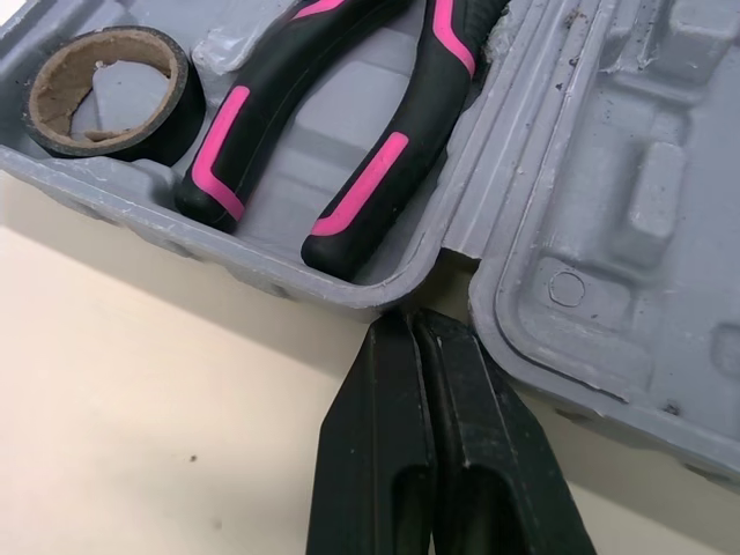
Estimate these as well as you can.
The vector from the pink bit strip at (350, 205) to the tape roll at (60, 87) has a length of 8.6 centimeters.
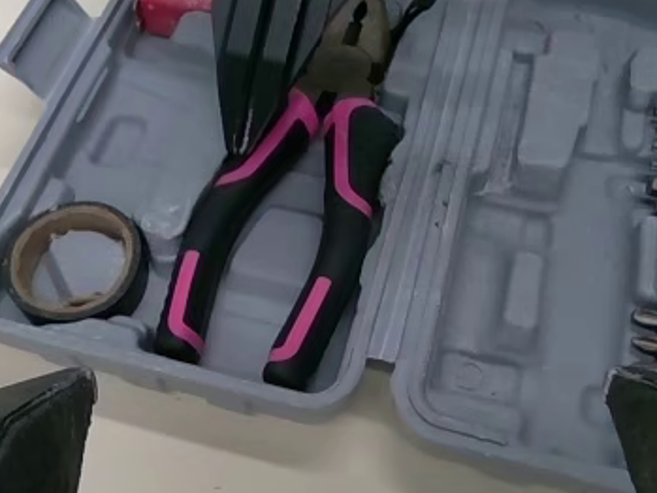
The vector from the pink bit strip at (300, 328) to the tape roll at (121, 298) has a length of 5.3 centimeters.
